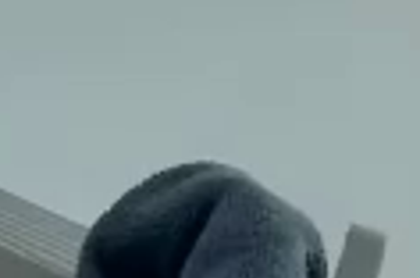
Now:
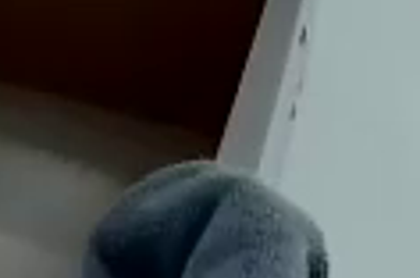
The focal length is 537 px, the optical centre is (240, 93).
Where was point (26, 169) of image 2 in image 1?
out of view
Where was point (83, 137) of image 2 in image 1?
out of view
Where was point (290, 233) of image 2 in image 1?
on the gripper
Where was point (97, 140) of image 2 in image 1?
out of view
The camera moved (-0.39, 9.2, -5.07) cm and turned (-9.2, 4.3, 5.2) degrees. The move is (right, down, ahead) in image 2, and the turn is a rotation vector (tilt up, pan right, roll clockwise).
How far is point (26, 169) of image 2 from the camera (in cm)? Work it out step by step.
Match in image 1: out of view, so can't triangulate
Estimated depth ≈ 28.6 cm
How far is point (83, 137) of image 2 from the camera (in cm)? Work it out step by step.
Match in image 1: out of view, so can't triangulate
Estimated depth ≈ 29.5 cm
